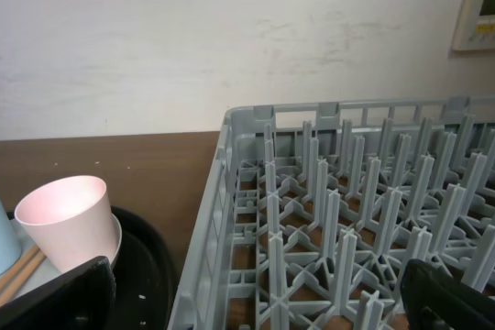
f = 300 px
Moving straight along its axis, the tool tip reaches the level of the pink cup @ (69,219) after 142 mm.
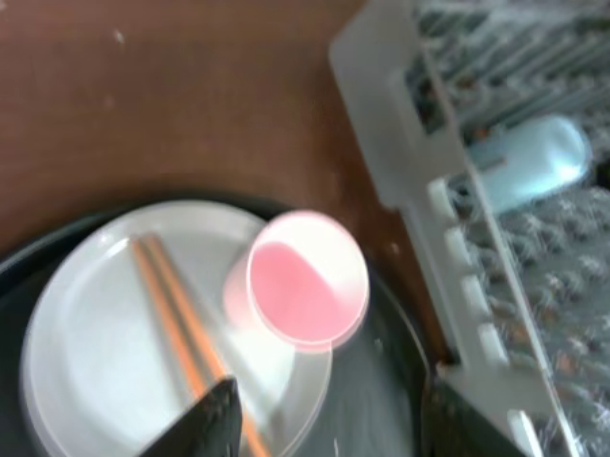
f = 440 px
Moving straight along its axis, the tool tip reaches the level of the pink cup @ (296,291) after 172 mm.
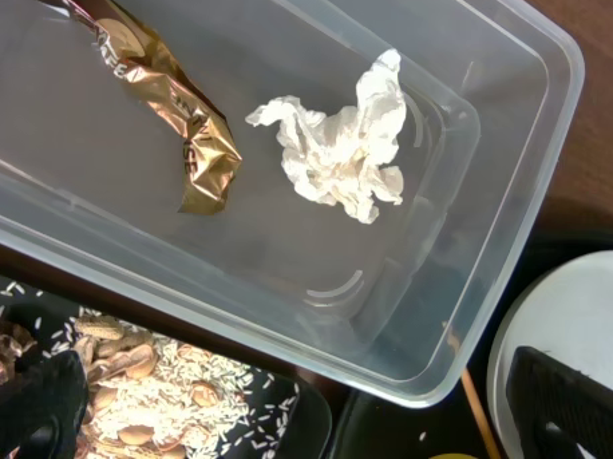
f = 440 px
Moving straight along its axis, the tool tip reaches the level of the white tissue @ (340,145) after 163 mm.
